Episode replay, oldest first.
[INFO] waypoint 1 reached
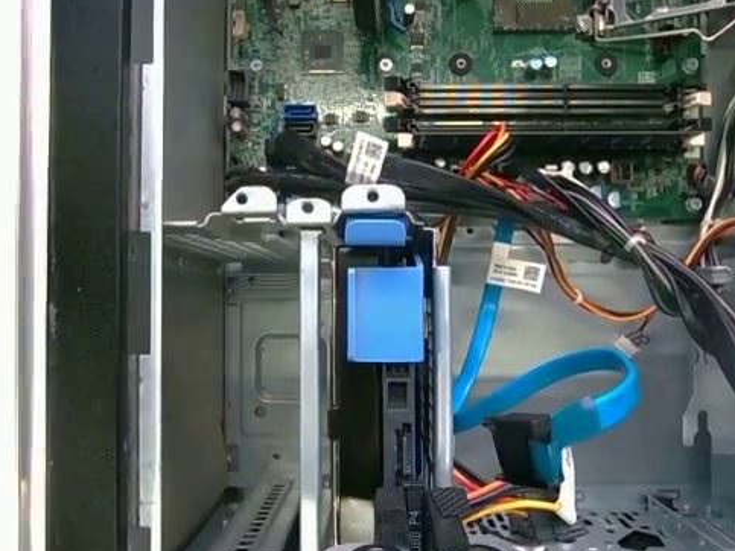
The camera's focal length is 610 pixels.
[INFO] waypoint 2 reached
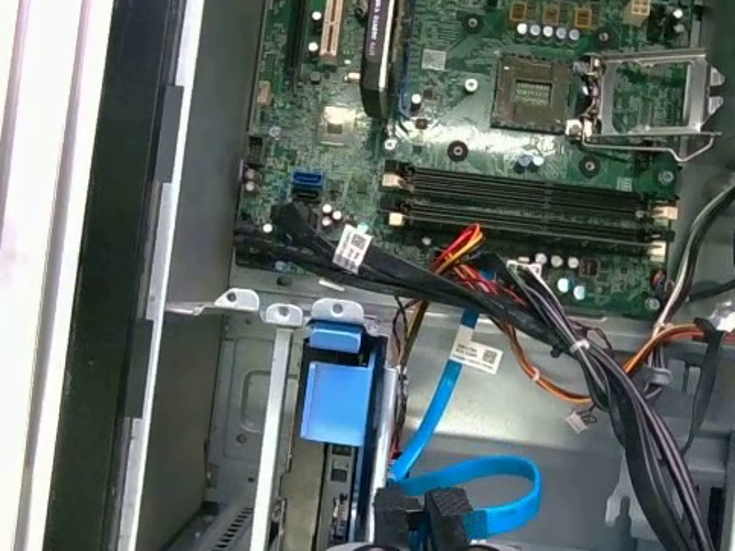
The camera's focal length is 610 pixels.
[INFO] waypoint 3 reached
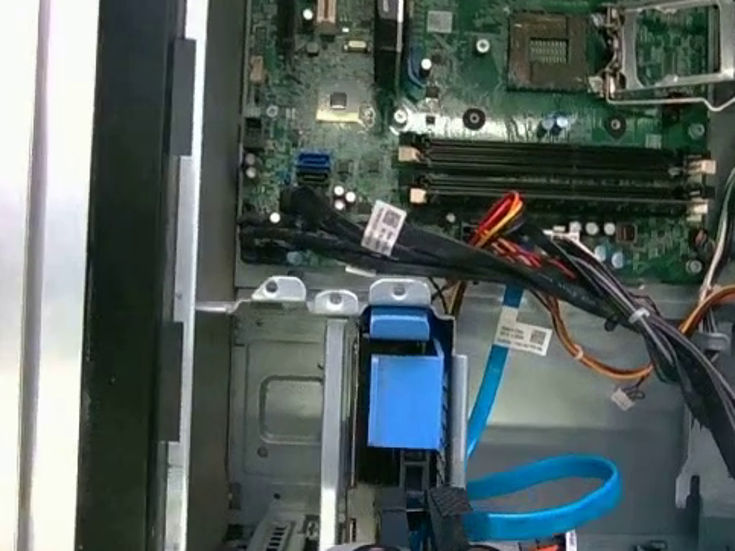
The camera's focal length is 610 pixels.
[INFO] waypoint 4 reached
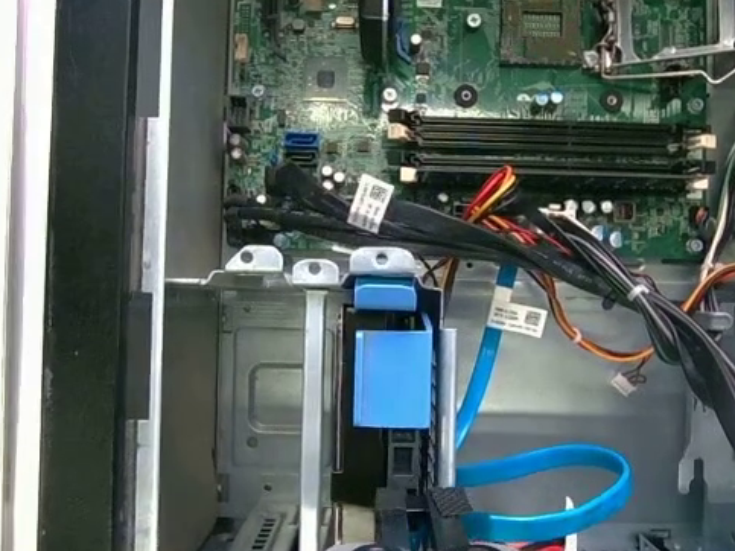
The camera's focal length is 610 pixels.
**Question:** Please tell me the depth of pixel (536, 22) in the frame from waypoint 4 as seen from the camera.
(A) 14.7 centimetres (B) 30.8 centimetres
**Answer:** B

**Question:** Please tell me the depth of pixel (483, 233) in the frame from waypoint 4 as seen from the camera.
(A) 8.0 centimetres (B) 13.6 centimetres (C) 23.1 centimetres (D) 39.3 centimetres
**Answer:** C

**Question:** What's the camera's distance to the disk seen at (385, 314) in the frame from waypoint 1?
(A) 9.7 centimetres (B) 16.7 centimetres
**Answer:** B

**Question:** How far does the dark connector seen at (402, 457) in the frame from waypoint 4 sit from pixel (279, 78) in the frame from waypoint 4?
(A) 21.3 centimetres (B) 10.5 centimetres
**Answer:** A

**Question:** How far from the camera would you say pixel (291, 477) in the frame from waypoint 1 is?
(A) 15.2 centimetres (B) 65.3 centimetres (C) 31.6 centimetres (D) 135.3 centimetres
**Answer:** C

